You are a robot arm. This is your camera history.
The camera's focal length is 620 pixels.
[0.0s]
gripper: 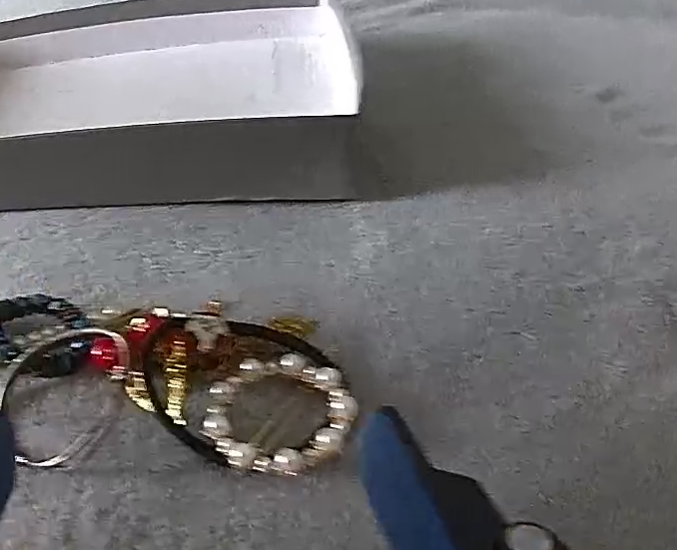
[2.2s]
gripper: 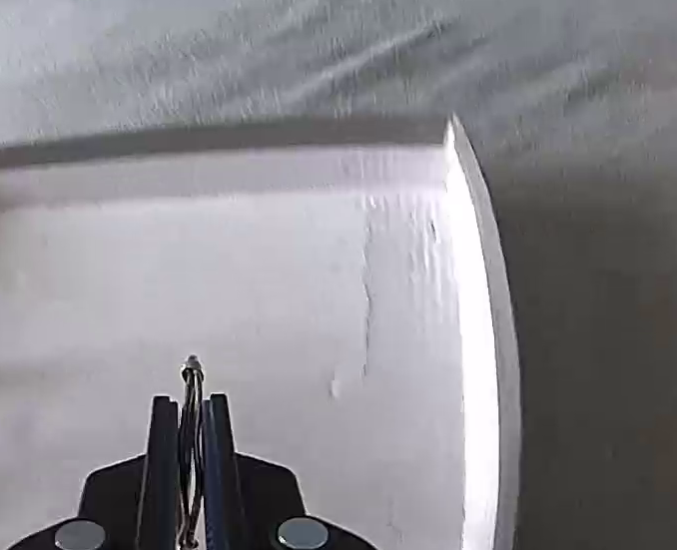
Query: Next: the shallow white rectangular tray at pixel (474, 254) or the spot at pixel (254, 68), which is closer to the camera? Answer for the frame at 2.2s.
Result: shallow white rectangular tray at pixel (474, 254)
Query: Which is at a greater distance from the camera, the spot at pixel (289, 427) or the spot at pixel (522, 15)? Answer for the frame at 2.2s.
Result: spot at pixel (522, 15)
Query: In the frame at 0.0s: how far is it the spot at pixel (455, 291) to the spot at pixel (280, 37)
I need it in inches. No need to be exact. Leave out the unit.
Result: 10
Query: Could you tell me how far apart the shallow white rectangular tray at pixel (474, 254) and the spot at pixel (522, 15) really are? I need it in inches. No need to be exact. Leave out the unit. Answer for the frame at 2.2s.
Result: 10
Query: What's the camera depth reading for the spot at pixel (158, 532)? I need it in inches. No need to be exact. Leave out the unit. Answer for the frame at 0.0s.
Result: 5
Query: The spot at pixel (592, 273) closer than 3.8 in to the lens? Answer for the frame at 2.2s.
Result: No
